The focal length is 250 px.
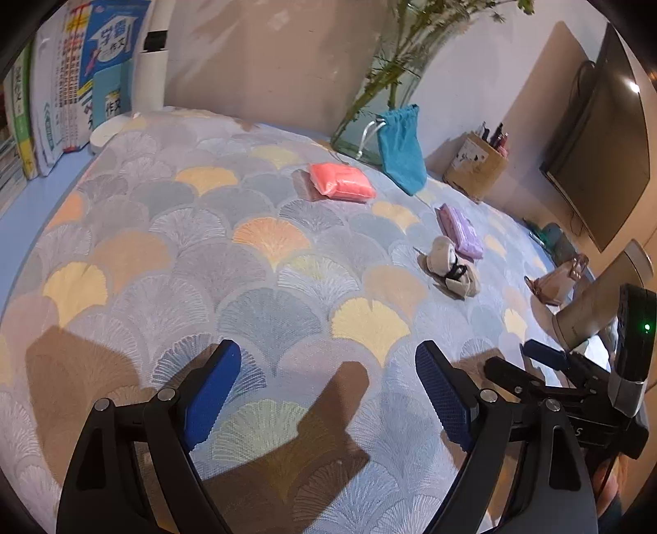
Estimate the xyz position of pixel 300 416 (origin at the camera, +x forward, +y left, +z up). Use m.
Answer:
(0.106, 0.012, -0.067)

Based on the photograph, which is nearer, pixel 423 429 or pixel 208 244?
pixel 423 429

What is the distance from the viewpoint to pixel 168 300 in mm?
117

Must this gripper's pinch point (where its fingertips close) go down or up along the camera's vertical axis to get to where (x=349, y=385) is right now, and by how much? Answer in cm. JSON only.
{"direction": "down", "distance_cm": 2.4}

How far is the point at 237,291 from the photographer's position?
13.7 centimetres

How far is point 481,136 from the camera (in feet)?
1.154

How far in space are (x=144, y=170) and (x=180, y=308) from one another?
0.148 m

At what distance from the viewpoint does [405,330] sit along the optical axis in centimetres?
16.1

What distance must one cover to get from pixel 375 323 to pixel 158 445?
136 mm

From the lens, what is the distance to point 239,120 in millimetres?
291

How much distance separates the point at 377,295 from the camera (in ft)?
0.567

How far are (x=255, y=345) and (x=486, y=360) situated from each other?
178 mm

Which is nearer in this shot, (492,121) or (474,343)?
(474,343)

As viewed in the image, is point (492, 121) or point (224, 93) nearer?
point (224, 93)

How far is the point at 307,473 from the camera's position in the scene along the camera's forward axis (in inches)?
3.47

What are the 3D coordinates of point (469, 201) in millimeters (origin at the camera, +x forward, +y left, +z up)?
(385, -259, 131)

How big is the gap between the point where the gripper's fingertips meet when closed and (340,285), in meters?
0.046

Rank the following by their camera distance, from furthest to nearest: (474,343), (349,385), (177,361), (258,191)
(258,191)
(474,343)
(349,385)
(177,361)

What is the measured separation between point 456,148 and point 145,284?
534 mm

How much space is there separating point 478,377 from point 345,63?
421 mm

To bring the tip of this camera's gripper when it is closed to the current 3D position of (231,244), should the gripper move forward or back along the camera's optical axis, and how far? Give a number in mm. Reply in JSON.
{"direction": "forward", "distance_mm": 26}

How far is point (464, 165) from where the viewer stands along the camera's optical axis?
1.248 ft

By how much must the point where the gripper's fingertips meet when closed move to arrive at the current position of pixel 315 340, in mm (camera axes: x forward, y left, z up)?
(5, 5, -2)

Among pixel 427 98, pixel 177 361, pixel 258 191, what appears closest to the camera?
pixel 177 361

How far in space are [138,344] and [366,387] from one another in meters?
0.122

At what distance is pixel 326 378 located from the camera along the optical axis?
0.402 feet

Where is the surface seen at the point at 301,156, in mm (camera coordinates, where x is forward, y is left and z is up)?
(270, 28, 137)
